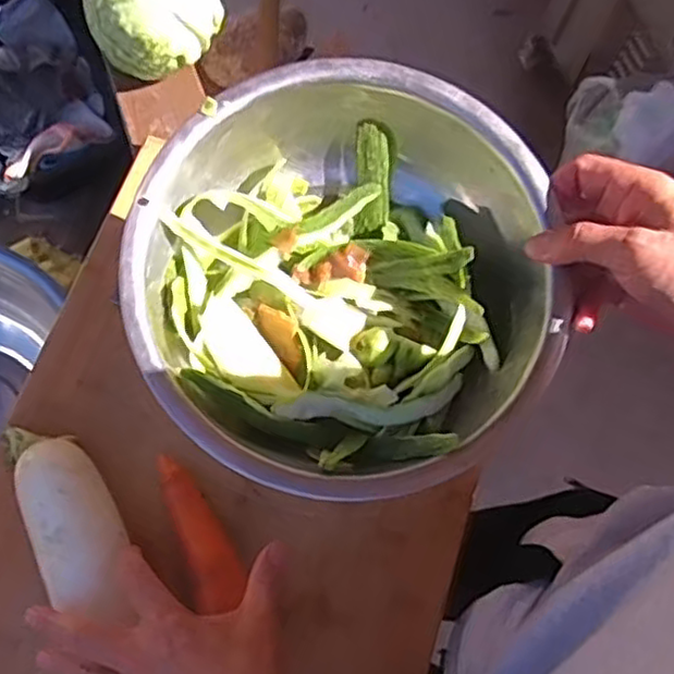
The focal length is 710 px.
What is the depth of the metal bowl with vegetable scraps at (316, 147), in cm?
45.7
